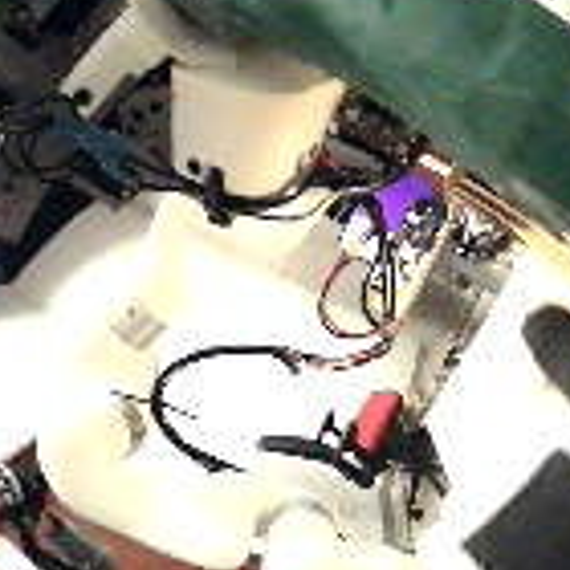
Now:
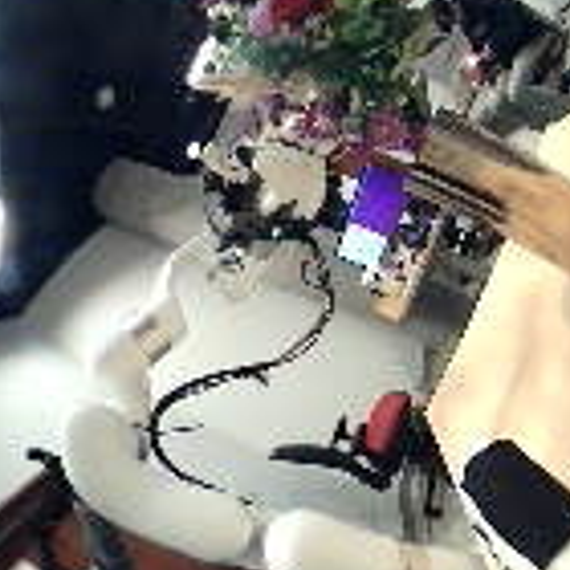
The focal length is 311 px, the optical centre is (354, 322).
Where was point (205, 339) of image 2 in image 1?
[198, 323]
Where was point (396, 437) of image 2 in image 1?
[387, 436]
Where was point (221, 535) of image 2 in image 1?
[212, 540]
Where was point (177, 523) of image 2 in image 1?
[171, 527]
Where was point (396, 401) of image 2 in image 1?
[388, 399]
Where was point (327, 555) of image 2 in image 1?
[330, 569]
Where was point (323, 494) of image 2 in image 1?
[307, 488]
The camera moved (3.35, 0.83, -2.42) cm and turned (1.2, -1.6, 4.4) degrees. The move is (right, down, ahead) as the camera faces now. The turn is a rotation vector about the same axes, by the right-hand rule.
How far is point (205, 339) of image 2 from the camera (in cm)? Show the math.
In image 1: (198, 323)
Lens distortion: too large to triangulate
Estimated depth ~ 259.9 cm
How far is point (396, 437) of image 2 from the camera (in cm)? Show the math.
In image 1: (387, 436)
Lens distortion: small
With the camera's turn undone = (387, 436) rotated by (-1.2, 1.6, -4.4) degrees = (405, 441)
Disparity in x = 405 - 396 = 9 px, too small to triangulate
Estimated depth ~ 172.4 cm
